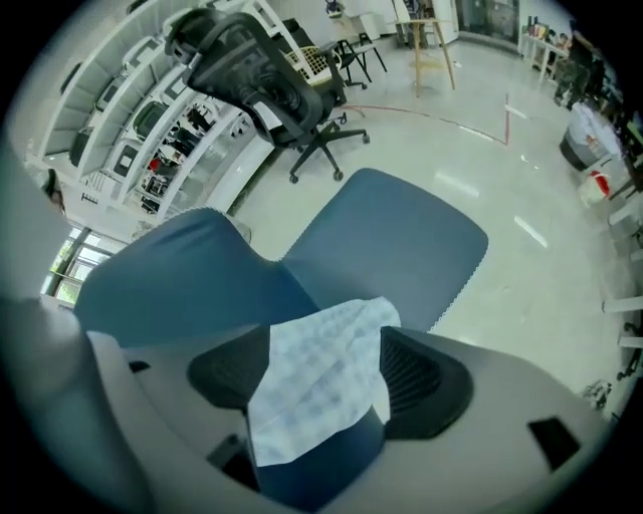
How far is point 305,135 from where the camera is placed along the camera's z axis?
2.197 ft

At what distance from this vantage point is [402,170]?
777mm

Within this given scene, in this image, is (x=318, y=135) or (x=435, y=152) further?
(x=318, y=135)

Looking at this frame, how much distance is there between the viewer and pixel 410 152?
780mm

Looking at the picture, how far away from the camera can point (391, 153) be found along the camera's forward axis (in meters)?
0.839

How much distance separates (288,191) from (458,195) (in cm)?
114.3

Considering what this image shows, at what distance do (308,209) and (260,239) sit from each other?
0.468 m

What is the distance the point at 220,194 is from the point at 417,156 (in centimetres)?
183.7

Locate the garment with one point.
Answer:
(322, 345)

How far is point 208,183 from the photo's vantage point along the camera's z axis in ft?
4.914

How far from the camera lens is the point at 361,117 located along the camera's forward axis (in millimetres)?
1056

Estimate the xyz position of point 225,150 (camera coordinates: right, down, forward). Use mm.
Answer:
(-1158, -1227, 1431)

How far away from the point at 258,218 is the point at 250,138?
1194mm

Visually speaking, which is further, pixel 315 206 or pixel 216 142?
pixel 216 142

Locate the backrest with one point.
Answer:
[181,282]

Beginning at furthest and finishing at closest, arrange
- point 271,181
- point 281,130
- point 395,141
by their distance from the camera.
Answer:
point 271,181, point 395,141, point 281,130

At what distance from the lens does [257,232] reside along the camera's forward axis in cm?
119.5

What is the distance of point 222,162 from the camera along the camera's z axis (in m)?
1.478

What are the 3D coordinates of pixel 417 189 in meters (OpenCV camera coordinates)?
(0.240, -0.158, 0.327)
